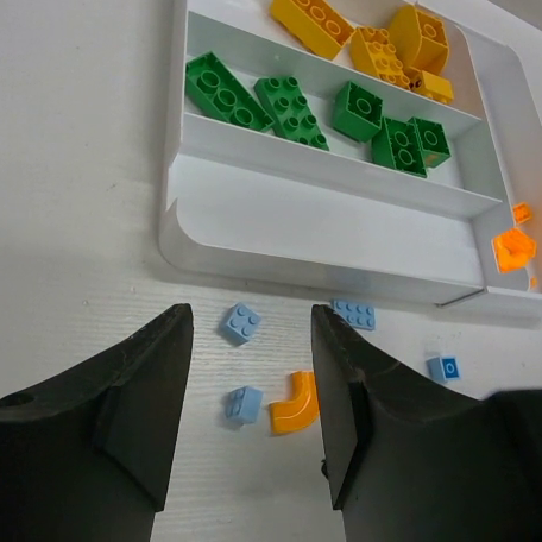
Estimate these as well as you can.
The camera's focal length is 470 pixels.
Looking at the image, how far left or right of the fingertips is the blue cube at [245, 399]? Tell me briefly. Roughly 0.4 in to the left for the blue cube at [245, 399].
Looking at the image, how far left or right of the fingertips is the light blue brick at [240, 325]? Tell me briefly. Roughly 0.5 in to the left for the light blue brick at [240, 325].
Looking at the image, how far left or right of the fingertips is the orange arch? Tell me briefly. Roughly 0.6 in to the right for the orange arch.
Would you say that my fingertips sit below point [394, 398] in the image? No.
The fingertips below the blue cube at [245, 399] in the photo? No.
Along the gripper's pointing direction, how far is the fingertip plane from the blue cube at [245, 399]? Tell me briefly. About 0.4 in.
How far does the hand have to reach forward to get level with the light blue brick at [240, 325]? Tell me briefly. It's 2.0 in.
